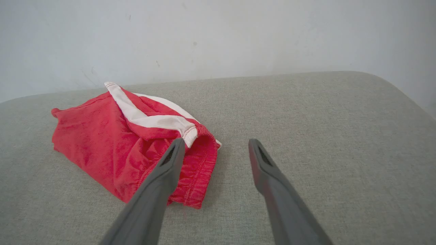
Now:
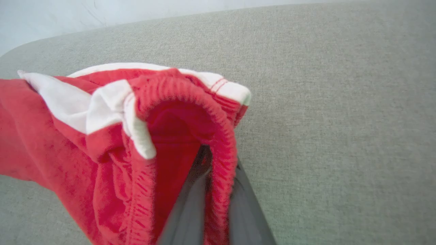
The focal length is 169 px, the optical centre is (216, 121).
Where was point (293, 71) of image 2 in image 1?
[237, 117]
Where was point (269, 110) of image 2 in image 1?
[221, 140]
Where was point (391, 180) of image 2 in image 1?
[297, 177]
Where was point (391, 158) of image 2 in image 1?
[296, 164]
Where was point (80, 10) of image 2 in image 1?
[78, 74]
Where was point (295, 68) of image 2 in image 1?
[239, 115]
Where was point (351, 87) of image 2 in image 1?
[272, 125]
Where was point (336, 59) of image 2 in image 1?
[264, 109]
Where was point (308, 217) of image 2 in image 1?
[245, 205]
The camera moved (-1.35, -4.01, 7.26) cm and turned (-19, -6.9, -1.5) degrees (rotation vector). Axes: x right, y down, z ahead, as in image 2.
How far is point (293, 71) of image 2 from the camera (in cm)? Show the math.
Same point in image 1: (237, 117)
Lens distortion: small
With the camera's turn undone = (237, 117) rotated by (19, 6.9, 1.5) degrees = (261, 58)
Disparity in x = 261 - 293 = -32 px
Pixels from centre = 261 - 216 = 45 px
Depth = (focal length * move right - pixels from centre * move ahead) / disparity = (169 * (-1.35) - 45 * 7.26) / (-32) = (-228.15 - 326.7) / (-32) = -554.85 / (-32) = 17.3 cm
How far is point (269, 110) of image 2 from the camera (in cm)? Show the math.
Same point in image 1: (221, 140)
Lens distortion: small
With the camera's turn undone = (221, 140) rotated by (19, 6.9, 1.5) degrees = (242, 84)
Disparity in x = 242 - 269 = -27 px
Pixels from centre = 242 - 216 = 26 px
Depth = (focal length * move right - pixels from centre * move ahead) / disparity = (169 * (-1.35) - 26 * 7.26) / (-27) = (-228.15 - 188.76) / (-27) = -416.91 / (-27) = 15.4 cm
